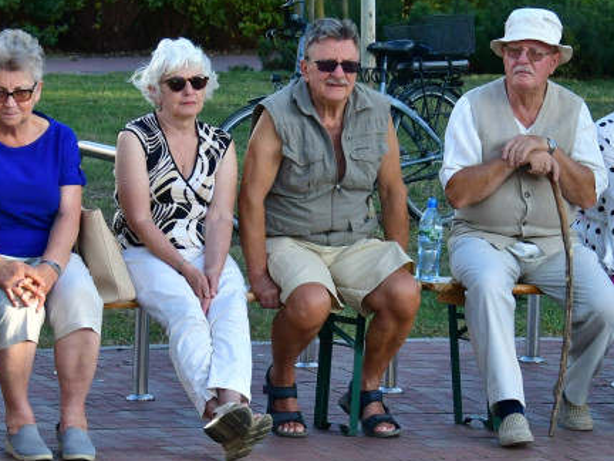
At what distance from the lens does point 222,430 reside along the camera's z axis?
626 centimetres

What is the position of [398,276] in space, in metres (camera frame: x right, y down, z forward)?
(0.33, 0.17, 6.86)

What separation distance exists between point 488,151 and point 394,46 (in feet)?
20.1

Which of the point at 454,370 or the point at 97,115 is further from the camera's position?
the point at 97,115

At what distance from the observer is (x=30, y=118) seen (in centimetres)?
670

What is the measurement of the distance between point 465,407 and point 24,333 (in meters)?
1.96

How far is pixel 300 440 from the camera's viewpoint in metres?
6.87

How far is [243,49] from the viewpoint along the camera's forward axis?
23405 mm

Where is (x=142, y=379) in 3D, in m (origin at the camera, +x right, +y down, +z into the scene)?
(-0.64, 0.58, 7.41)

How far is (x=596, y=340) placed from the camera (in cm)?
706

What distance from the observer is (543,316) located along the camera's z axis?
9544mm

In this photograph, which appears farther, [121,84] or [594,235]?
[121,84]

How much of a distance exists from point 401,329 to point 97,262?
1126 millimetres

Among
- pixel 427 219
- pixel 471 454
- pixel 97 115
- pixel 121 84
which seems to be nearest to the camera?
pixel 471 454

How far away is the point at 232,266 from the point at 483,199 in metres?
1.02

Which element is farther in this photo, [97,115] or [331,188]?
[97,115]

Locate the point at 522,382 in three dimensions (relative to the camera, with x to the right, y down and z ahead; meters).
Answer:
(0.83, 0.58, 7.34)

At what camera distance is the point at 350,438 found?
22.6ft

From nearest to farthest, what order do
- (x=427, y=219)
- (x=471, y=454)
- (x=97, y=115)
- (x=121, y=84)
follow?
(x=471, y=454)
(x=427, y=219)
(x=97, y=115)
(x=121, y=84)

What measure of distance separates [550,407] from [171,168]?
1823 mm

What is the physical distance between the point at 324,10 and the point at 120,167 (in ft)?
44.8

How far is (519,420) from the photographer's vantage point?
6.79m

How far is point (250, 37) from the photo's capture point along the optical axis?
23.3 metres
